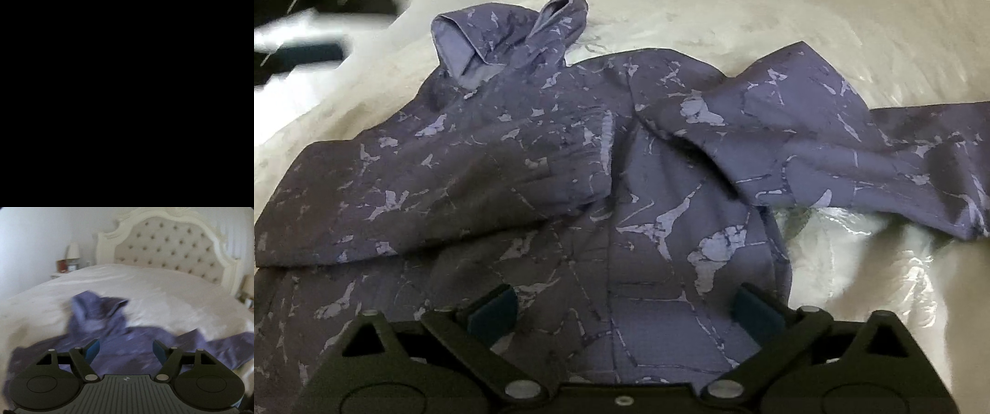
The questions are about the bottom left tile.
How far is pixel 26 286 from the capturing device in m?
0.987

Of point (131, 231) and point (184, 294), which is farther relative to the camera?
point (131, 231)

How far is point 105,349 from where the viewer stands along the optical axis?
0.282 meters

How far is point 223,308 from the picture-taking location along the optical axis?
2.002 feet

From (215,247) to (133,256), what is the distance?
891mm

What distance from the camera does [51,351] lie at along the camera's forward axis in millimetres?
82

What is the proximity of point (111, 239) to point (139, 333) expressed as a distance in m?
1.278

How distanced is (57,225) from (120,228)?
81.1cm

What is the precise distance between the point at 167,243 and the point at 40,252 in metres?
1.406

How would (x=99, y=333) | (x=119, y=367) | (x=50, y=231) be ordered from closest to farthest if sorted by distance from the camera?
(x=119, y=367) < (x=99, y=333) < (x=50, y=231)

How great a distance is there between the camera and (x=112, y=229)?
1.172 meters

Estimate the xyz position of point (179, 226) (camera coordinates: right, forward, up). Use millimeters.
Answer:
(520, 876, 839)

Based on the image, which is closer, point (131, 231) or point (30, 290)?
point (30, 290)

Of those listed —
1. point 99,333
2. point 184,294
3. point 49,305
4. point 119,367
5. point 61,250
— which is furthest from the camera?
point 61,250

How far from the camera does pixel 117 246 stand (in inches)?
48.37

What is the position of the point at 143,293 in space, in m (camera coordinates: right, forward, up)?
(0.096, 0.667, 0.097)

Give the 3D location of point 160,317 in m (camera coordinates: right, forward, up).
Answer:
(0.133, 0.465, -0.028)

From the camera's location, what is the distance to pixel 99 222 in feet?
3.842

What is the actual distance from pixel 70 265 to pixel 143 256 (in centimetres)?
91.5

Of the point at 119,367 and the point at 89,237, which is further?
the point at 89,237

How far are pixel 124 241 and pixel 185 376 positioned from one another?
4.524ft

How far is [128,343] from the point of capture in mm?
308

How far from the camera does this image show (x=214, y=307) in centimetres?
60.4
